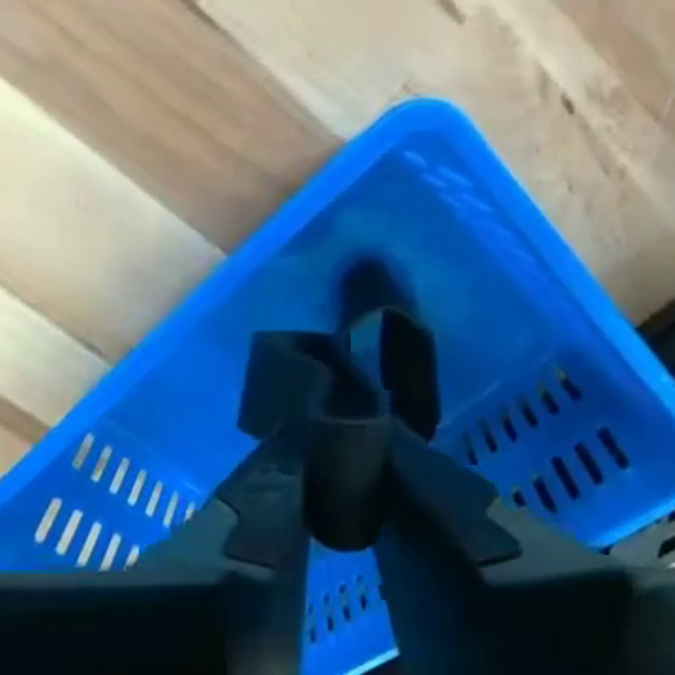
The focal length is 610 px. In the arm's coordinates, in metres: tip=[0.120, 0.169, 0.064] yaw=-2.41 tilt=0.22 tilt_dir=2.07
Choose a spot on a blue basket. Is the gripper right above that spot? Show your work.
Blue basket: pixel (572, 420)
Going straight down, the gripper lands at: (338, 264)
Gap right in the picture ~ 0.064 m
Gap up in the picture ~ -0.033 m
Picture right, in the arm's axes = (cos(yaw), sin(yaw)) = (cos(-2.41), sin(-2.41)) = (-0.744, -0.668)
Picture up, in the arm's axes = (-sin(yaw), cos(yaw)) = (0.668, -0.744)
Move = gap right * picture right + gap up * picture up = 0.064 * (-0.744, -0.668) + (-0.033) * (0.668, -0.744) = (-0.070, -0.018) m
Target = tip + move = (0.120, 0.169) + (-0.070, -0.018) = (0.050, 0.151) m
Length of the move = sqrt((-0.070)**2 + (-0.018)**2) = 0.072 m
Lined up (within 0.02 m)? 0.072 >= 0.02, so no
